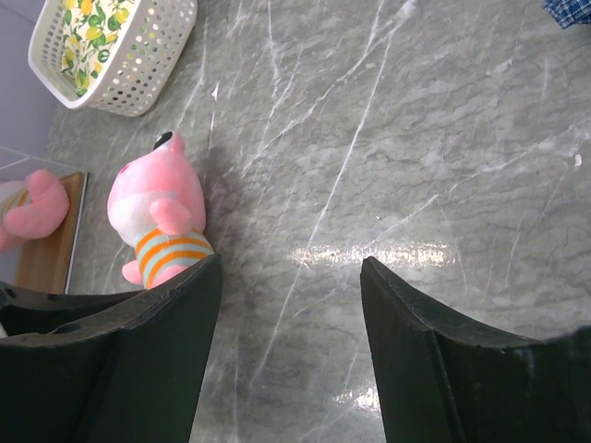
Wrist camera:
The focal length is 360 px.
1. Measure the gap from the fingertips to the striped shirt at column 159, row 251. Tell me briefly.
20.3 centimeters, roughly.
2. Give the along-axis distance from the fingertip plane to the white oval basket at column 130, row 82. Tell me briefly.
Still 33.9 centimeters.
3. Tell me the sideways distance I'd have to cover to line up with the white oval basket at column 130, row 82. Tell me briefly.
About 21.4 centimeters to the left, I think.
4. Estimate the left/right move needed to align the gripper with the toy at column 154, row 205. Tell me briefly.
Around 12.4 centimeters to the left.
5. How far ahead, along the approach direction, is the toy at column 154, row 205 from the gripper fingers? Tell me briefly.
12.9 centimeters or so.
